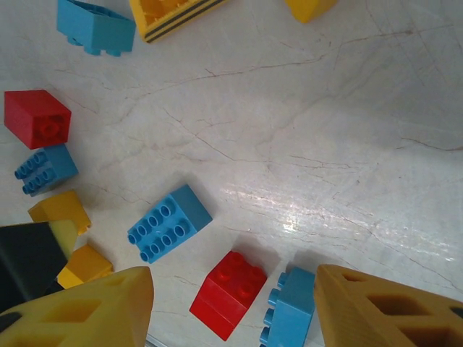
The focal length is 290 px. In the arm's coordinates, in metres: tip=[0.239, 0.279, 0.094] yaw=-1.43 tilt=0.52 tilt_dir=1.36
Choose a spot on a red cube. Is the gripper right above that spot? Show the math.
Red cube: at (37, 118)
Where the gripper would land: (300, 198)
Gap right in the picture: about -0.202 m
Gap up in the picture: about 0.042 m
Picture right, in the arm's axes = (cos(yaw), sin(yaw)) = (cos(-1.43), sin(-1.43)) = (0.140, -0.990)
Picture up, in the arm's axes = (-sin(yaw), cos(yaw)) = (0.990, 0.140)
Move = gap right * picture right + gap up * picture up = -0.202 * (0.140, -0.990) + 0.042 * (0.990, 0.140) = (0.013, 0.206) m
New position = tip + move = (0.239, 0.279) + (0.013, 0.206) = (0.252, 0.485) m
Length of the move = sqrt(0.013^2 + 0.206^2) = 0.206 m
Lined up (within 0.02 m)? 0.206 >= 0.02, so no
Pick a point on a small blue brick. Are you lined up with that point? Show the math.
Small blue brick: at (286, 321)
Where the gripper would land: (300, 198)
Gap right in the picture: about 0.004 m
Gap up in the picture: about -0.060 m
Picture right, in the arm's axes = (cos(yaw), sin(yaw)) = (cos(-1.43), sin(-1.43)) = (0.140, -0.990)
Picture up, in the arm's axes = (-sin(yaw), cos(yaw)) = (0.990, 0.140)
Move = gap right * picture right + gap up * picture up = 0.004 * (0.140, -0.990) + (-0.060) * (0.990, 0.140) = (-0.059, -0.012) m
New position = tip + move = (0.239, 0.279) + (-0.059, -0.012) = (0.180, 0.267) m
Length of the move = sqrt((-0.059)^2 + (-0.012)^2) = 0.060 m
Lined up (within 0.02 m)? 0.060 >= 0.02, so no
